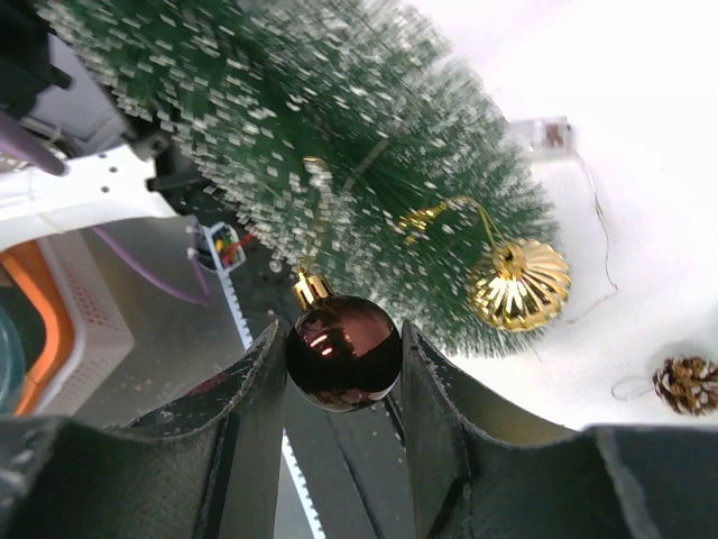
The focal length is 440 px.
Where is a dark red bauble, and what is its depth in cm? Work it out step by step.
Location: (344, 343)
Endpoints: (343, 295), (343, 411)
Span in the image = 411 - 295 = 116 px
Actual span ≈ 3.5 cm
Depth = focal length * actual span / span in the image = 440 * 3.5 / 116 = 13.3 cm
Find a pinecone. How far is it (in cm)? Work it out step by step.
Location: (687, 381)
Endpoints: (684, 358), (684, 413)
Span in the image = 413 - 358 = 55 px
Actual span ≈ 3.8 cm
Depth = focal length * actual span / span in the image = 440 * 3.8 / 55 = 30.4 cm
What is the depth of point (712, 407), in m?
0.301
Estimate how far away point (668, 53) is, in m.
0.372
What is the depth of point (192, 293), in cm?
55.4
